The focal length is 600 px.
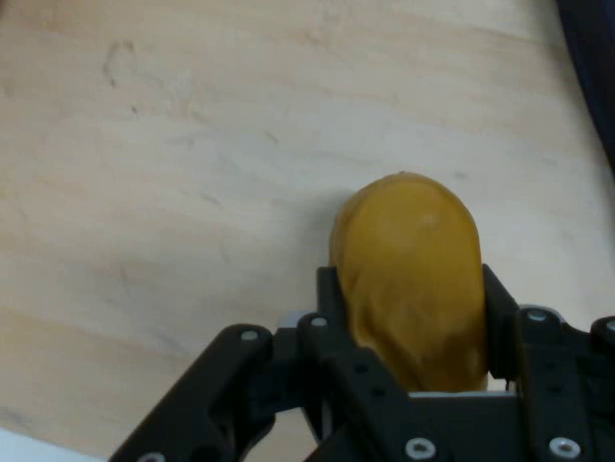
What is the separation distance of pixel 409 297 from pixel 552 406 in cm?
6.4

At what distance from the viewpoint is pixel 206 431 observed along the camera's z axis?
0.107 metres

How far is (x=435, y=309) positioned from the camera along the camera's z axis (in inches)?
6.50

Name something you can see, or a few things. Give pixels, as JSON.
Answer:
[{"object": "board", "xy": [185, 191]}]

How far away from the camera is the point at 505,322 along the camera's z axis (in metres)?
0.155

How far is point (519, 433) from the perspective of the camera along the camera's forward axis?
0.108 m

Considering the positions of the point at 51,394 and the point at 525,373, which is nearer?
the point at 525,373

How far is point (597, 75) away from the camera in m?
0.239

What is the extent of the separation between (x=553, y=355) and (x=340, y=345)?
0.142ft

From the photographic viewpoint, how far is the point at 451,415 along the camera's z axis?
11.4cm

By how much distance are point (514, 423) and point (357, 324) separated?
0.063 m

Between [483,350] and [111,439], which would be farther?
[111,439]

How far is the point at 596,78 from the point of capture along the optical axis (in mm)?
240

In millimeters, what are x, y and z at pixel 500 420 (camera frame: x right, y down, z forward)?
(35, 35, 112)

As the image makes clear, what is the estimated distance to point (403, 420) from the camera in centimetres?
10.2

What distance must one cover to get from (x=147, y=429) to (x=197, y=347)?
0.449 feet

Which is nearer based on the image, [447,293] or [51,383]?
[447,293]

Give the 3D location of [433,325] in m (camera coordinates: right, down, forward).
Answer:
(0.034, 0.026, 0.164)
